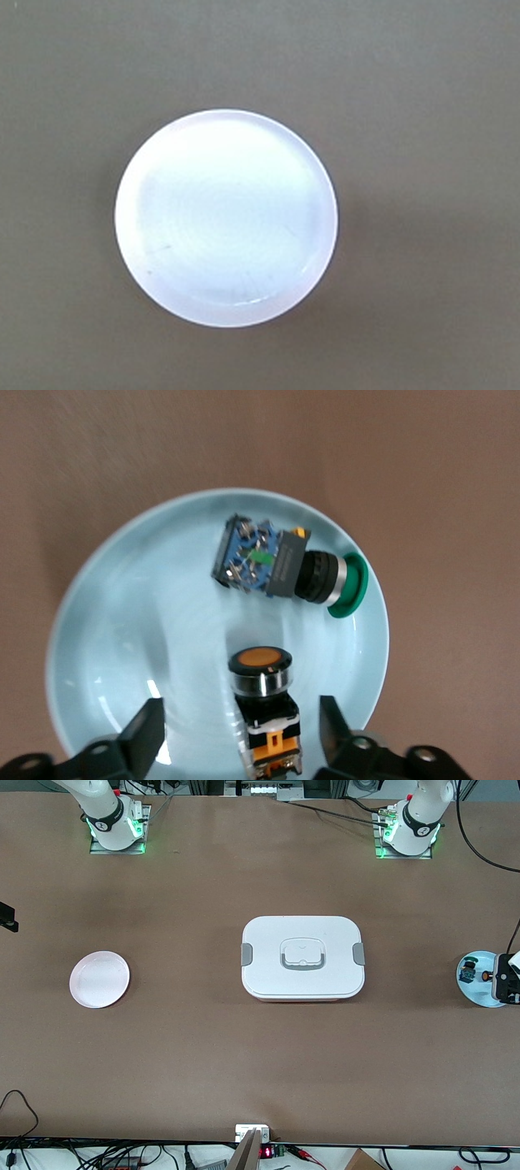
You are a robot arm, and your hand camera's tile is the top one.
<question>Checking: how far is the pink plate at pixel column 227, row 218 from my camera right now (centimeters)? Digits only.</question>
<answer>54.7</answer>
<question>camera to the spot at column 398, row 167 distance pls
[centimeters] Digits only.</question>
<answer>53.9</answer>
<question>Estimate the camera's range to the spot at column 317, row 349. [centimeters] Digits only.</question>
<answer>56.6</answer>
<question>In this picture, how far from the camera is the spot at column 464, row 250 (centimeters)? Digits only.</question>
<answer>54.7</answer>
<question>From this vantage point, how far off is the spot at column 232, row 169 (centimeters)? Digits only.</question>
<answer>53.9</answer>
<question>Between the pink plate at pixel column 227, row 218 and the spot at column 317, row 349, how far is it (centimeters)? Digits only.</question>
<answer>14.2</answer>
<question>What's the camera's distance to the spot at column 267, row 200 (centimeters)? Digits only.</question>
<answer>54.2</answer>
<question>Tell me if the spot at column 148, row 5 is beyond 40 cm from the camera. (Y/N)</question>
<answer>Y</answer>
